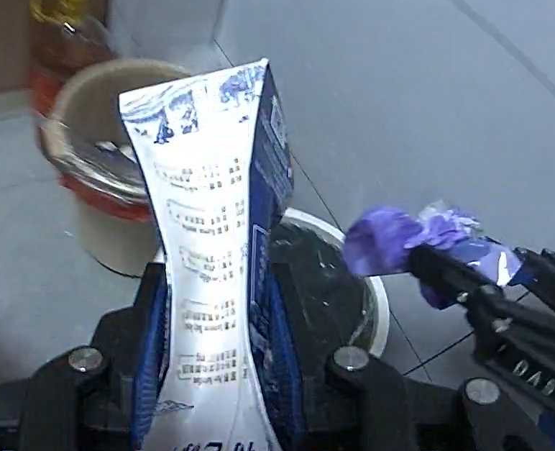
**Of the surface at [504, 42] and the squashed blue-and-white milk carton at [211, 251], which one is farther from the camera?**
The surface at [504, 42].

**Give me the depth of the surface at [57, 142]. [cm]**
50.6 centimeters.

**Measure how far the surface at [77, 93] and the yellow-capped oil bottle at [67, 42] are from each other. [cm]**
16.3 centimeters.

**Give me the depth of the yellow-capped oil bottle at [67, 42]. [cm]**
64.9 centimeters.

